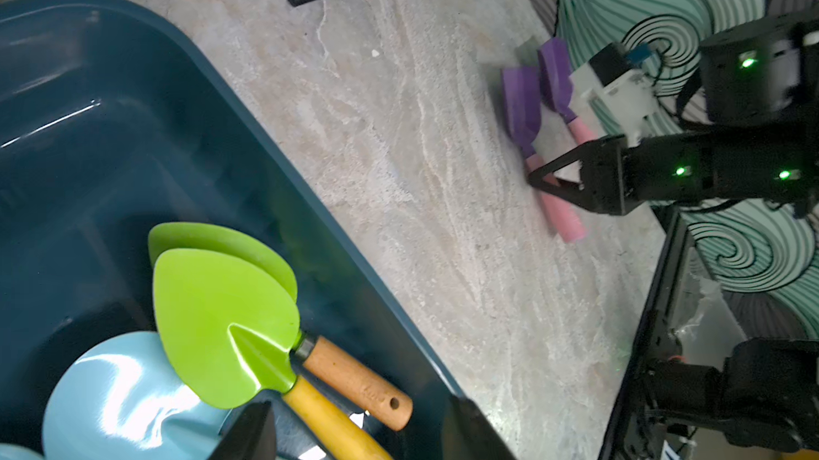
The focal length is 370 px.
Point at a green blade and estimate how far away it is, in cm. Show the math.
Position in the image: (226, 313)
Endpoints: (157, 326), (298, 332)
Apparent size = sqrt((298 - 157)^2 + (332 - 326)^2) = 141 px
True size ≈ 8.2 cm
Depth = focal length * true size / apparent size = 370 * 8.2 / 141 = 21.5 cm
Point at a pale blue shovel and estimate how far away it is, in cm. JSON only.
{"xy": [130, 430], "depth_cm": 19.1}
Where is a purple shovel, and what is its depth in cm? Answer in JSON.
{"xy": [520, 79], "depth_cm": 42.7}
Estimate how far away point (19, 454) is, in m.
0.171
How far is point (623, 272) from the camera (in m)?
0.490
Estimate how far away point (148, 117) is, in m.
0.234
